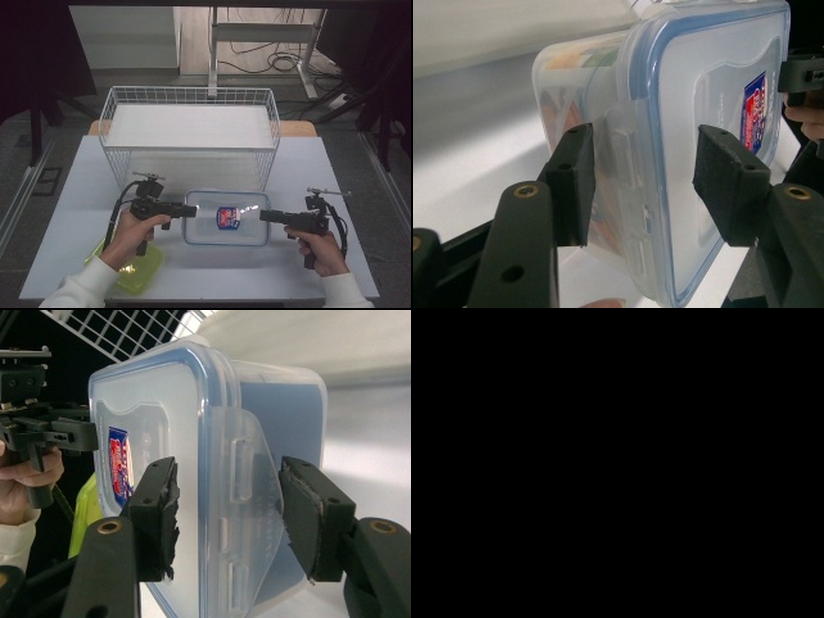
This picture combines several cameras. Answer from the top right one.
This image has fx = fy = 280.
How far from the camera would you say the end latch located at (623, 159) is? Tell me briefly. Depth: 113 mm.
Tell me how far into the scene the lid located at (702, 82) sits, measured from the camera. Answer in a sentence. The depth is 132 mm.
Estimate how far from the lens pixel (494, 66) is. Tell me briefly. Close to 203 mm.
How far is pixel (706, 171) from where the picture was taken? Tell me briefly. Maybe 103 mm.
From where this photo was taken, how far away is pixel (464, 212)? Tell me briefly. Approximately 163 mm.
